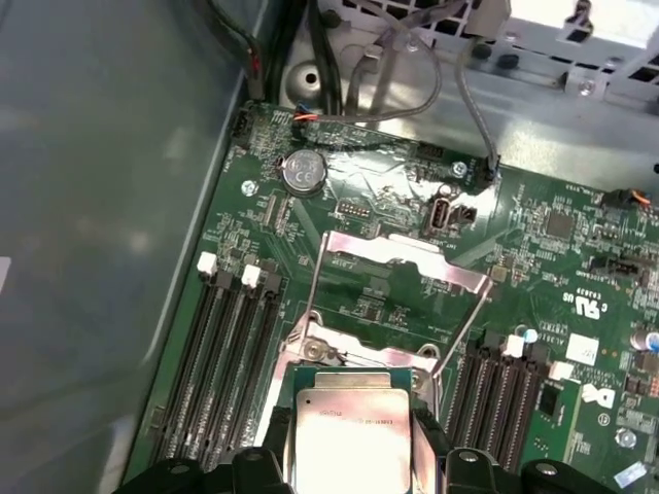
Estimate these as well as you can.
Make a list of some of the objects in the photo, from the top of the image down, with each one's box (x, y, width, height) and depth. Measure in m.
- gray cable: [317, 0, 125, 123]; 0.204 m
- gray cable: [345, 0, 122, 115]; 0.190 m
- black cable: [266, 0, 41, 104]; 0.222 m
- black cable: [308, 0, 30, 114]; 0.212 m
- black cable: [194, 0, 70, 100]; 0.143 m
- black cable: [320, 17, 23, 98]; 0.213 m
- gray cable: [455, 37, 43, 135]; 0.210 m
- green computer motherboard: [126, 105, 533, 388]; 0.183 m
- silver coin cell battery: [281, 149, 46, 48]; 0.191 m
- metal CPU socket bracket: [255, 231, 238, 214]; 0.183 m
- black memory slot: [150, 280, 67, 185]; 0.187 m
- black memory slot: [200, 289, 58, 178]; 0.188 m
- black memory slot: [175, 289, 62, 169]; 0.187 m
- black memory slot: [226, 296, 53, 153]; 0.185 m
- black memory slot: [445, 354, 31, 88]; 0.181 m
- black memory slot: [451, 356, 31, 90]; 0.179 m
- black memory slot: [460, 359, 37, 89]; 0.180 m
- black memory slot: [478, 362, 41, 96]; 0.178 m
- black memory slot: [496, 362, 38, 108]; 0.177 m
- black memory slot: [500, 370, 42, 102]; 0.177 m

